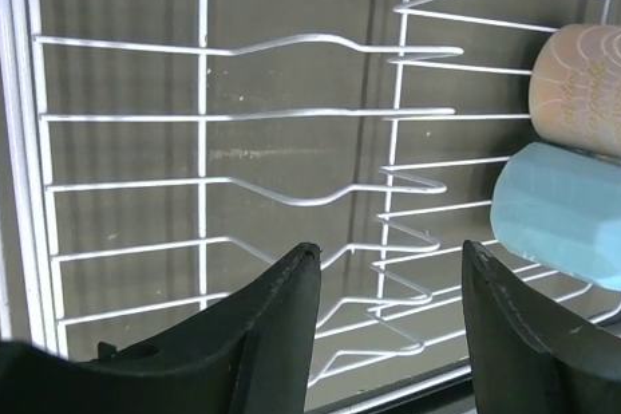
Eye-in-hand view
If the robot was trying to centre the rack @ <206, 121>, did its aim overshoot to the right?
Yes
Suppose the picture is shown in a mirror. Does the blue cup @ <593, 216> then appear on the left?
Yes
